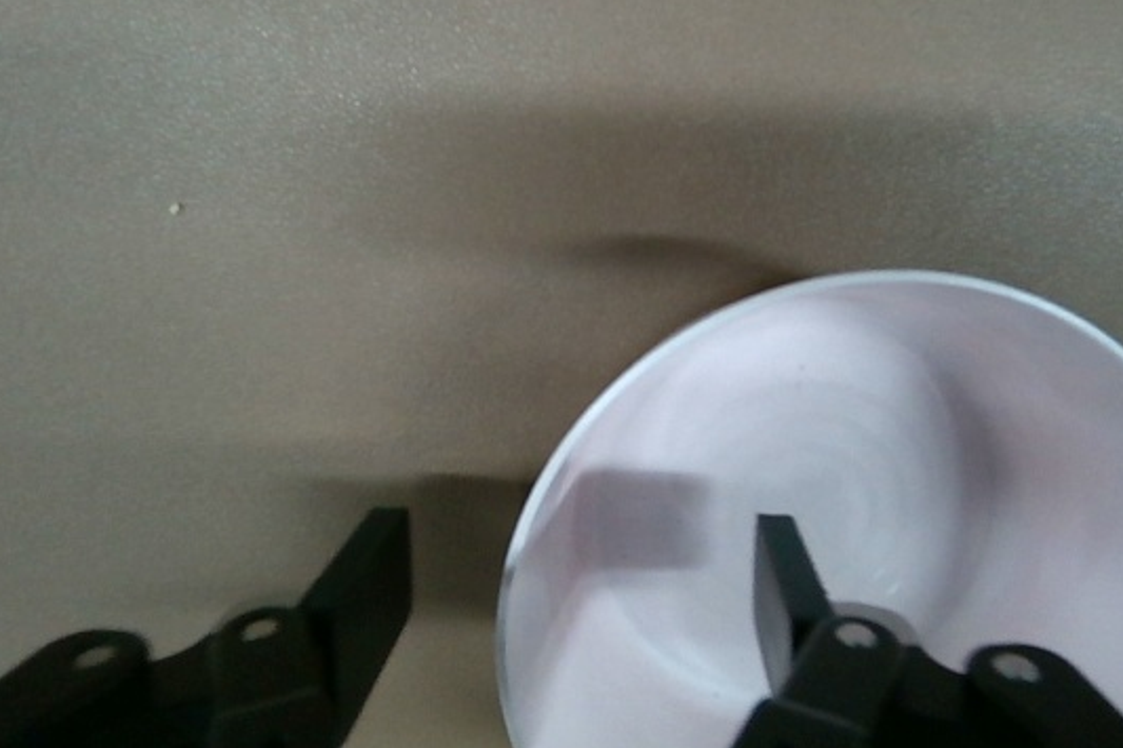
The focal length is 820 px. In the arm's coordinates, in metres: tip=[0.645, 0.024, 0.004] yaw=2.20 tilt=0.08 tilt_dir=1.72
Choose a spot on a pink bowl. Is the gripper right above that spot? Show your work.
Pink bowl: at (942, 494)
Going straight down, the gripper lands at: (581, 579)
Offset right in the image ~ 0.075 m
Offset up in the image ~ 0.013 m
Image right, in the arm's axes = (cos(yaw), sin(yaw)) = (cos(2.20), sin(2.20)) = (-0.589, 0.808)
Image up, in the arm's axes = (-sin(yaw), cos(yaw)) = (-0.808, -0.589)
Move = offset right * image right + offset up * image up = 0.075 * (-0.589, 0.808) + 0.013 * (-0.808, -0.589) = (-0.055, 0.053) m
Target = tip + move = (0.645, 0.024) + (-0.055, 0.053) = (0.590, 0.077) m
Distance to move = sqrt((-0.055)**2 + 0.053**2) = 0.076 m
Lined up (within 0.02 m)? 0.076 >= 0.02, so no
